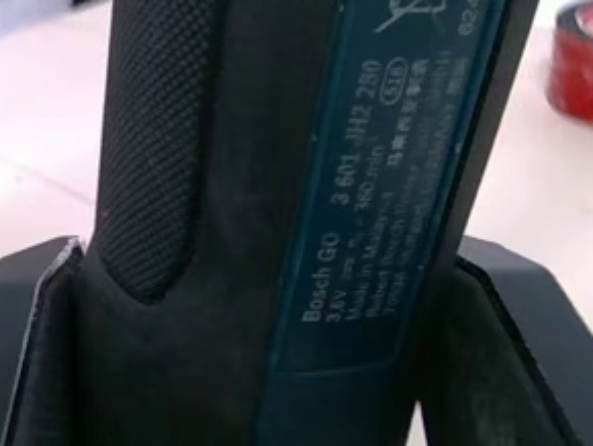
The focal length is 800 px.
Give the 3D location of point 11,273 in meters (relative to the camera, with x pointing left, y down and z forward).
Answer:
(0.029, 0.005, 0.078)

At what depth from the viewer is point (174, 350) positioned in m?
0.071

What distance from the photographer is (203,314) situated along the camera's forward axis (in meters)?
0.068

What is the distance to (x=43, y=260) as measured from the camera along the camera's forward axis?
81 mm

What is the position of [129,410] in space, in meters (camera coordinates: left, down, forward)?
(0.016, 0.018, 0.076)

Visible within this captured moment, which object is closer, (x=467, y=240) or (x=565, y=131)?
(x=467, y=240)

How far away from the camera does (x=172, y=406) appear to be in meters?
0.073

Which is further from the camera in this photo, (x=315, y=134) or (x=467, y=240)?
(x=467, y=240)

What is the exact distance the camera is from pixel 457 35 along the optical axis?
0.207ft

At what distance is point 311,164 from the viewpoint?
0.063 m

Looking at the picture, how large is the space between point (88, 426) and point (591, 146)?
1.284 ft

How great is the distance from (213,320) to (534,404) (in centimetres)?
2.6

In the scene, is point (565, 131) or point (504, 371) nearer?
point (504, 371)

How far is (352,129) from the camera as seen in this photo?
0.063 meters

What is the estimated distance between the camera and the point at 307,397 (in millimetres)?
73

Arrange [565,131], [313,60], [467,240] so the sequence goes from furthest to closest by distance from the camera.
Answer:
[565,131] > [467,240] > [313,60]

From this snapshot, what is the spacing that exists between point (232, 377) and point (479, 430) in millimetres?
23

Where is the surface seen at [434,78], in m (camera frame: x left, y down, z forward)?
(-0.010, -0.011, 0.064)

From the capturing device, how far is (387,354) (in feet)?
0.245

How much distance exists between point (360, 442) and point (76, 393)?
0.029 metres

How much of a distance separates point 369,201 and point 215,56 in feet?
0.055

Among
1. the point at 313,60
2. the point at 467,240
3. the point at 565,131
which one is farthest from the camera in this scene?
the point at 565,131

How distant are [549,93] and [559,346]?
44.3cm
